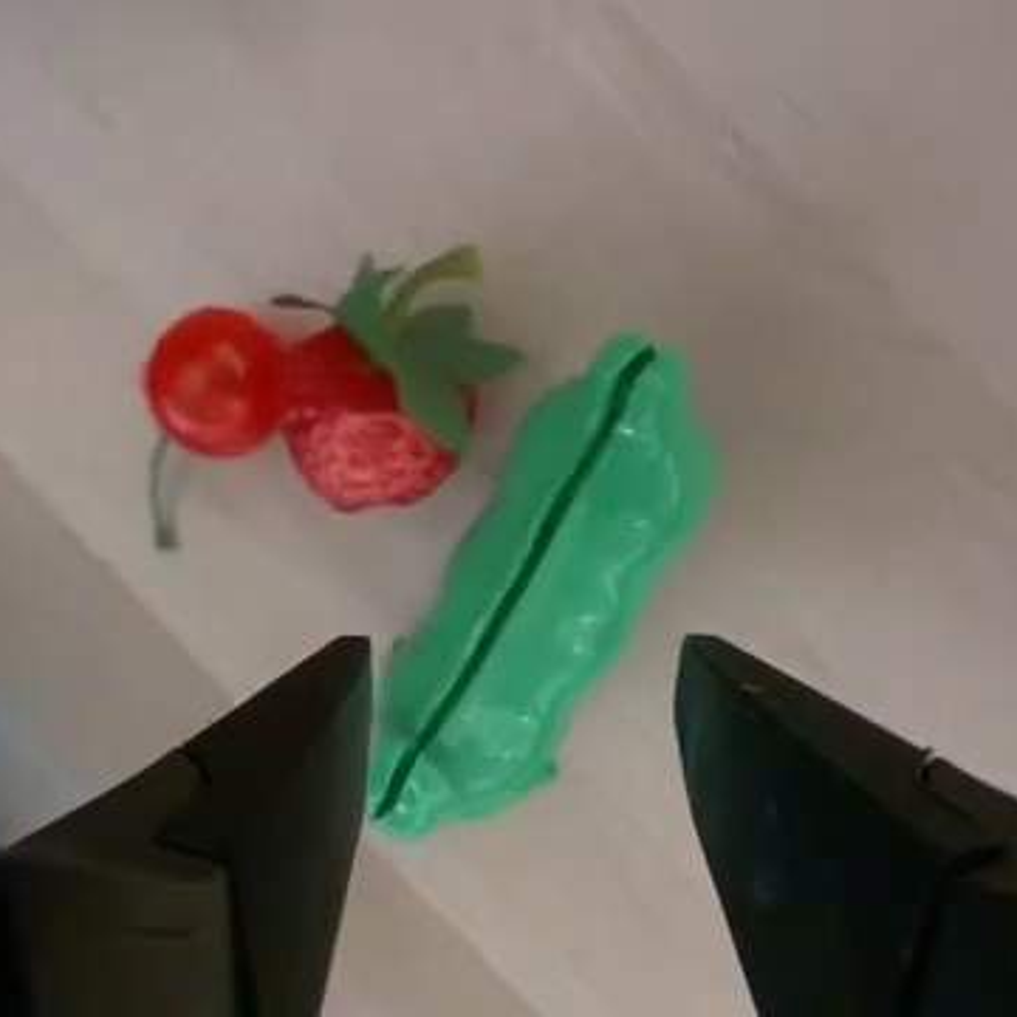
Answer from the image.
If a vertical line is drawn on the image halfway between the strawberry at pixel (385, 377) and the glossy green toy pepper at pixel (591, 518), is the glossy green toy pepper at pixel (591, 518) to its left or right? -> Right.
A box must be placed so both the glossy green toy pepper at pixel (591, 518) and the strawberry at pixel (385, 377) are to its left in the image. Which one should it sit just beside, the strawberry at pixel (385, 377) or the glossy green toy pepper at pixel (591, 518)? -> The glossy green toy pepper.
